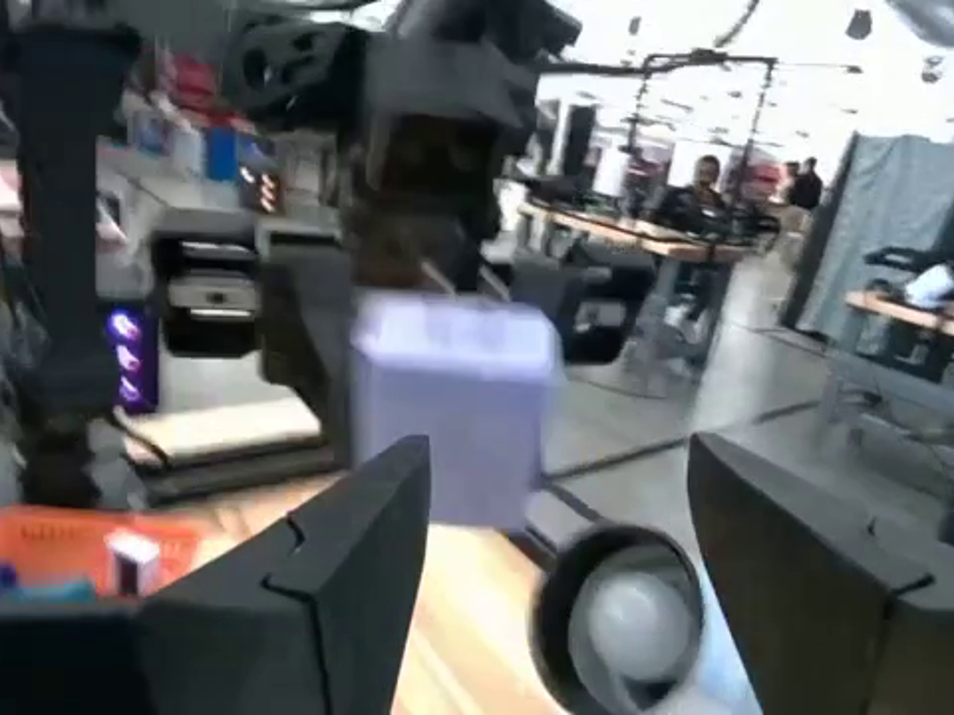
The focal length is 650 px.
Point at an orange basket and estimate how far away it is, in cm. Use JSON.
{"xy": [42, 539], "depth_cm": 48.7}
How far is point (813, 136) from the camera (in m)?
5.272
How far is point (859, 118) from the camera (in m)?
5.135
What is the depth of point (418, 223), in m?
0.242
